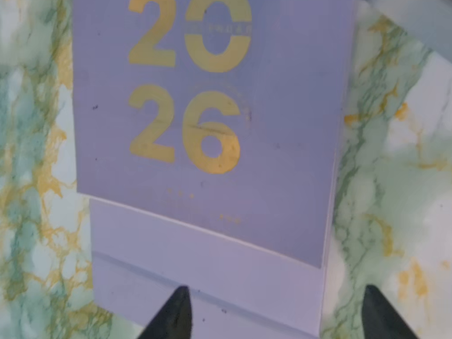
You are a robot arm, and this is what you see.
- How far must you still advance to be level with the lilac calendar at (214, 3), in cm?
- 7.8 centimeters
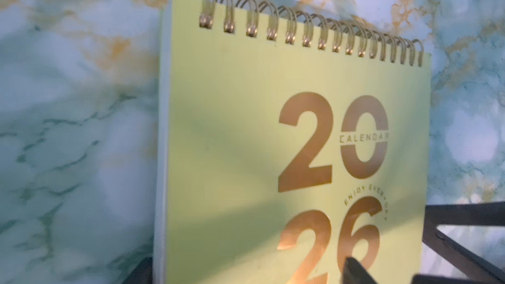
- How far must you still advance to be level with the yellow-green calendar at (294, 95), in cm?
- 4.0 centimeters
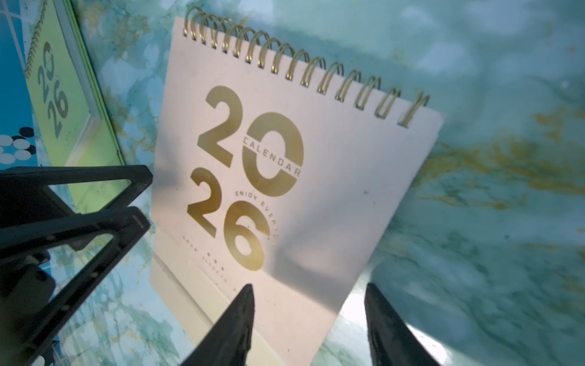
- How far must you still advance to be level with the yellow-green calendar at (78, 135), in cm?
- 13.8 centimeters
